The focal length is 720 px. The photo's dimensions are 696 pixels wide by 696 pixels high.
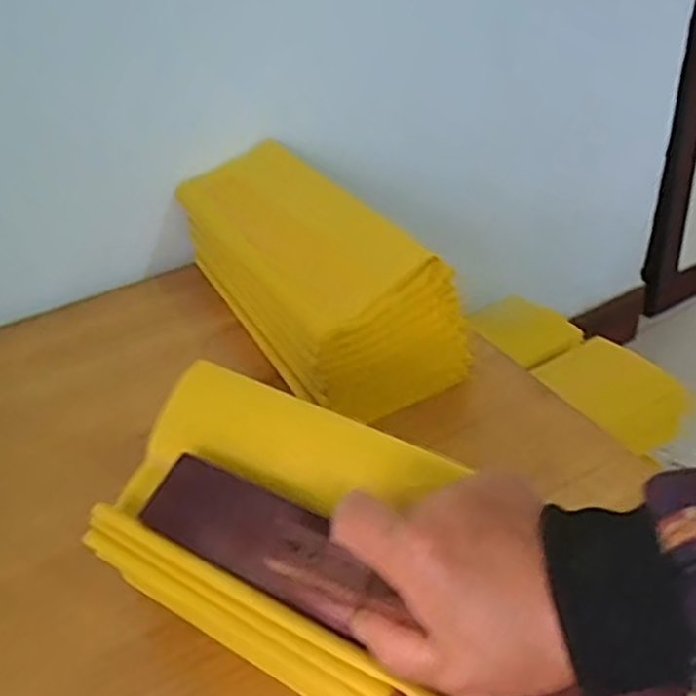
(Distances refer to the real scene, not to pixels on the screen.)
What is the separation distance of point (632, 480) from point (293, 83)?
3.702ft

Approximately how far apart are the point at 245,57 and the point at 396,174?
398 mm

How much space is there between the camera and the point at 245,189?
2.205 ft

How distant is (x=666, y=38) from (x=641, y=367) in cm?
48.7

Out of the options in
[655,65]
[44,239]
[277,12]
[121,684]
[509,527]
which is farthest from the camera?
[277,12]

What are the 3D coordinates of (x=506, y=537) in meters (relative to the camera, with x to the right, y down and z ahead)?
(0.061, 0.073, 0.279)

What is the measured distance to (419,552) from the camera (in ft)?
0.91

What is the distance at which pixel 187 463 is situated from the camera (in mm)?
381

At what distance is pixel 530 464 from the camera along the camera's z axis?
50.7 cm

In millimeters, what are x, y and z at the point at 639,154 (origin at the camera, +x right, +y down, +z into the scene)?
(452, -299, 1121)

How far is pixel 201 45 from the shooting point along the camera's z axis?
1.38 metres

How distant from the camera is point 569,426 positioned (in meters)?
0.52

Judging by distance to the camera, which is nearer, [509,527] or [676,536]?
[676,536]

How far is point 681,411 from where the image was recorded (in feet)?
2.74

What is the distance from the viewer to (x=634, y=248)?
1.19 metres

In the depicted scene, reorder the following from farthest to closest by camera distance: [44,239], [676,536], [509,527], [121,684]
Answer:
1. [44,239]
2. [121,684]
3. [509,527]
4. [676,536]

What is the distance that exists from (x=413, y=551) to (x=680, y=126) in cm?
108.4

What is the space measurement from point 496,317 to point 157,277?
483mm

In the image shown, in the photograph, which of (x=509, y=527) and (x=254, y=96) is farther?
(x=254, y=96)

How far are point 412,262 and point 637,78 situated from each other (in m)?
0.73

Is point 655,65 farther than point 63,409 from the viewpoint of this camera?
Yes

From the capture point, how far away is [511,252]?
1.23 meters

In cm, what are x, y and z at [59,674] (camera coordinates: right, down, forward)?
(-16.3, 18.5, 41.0)
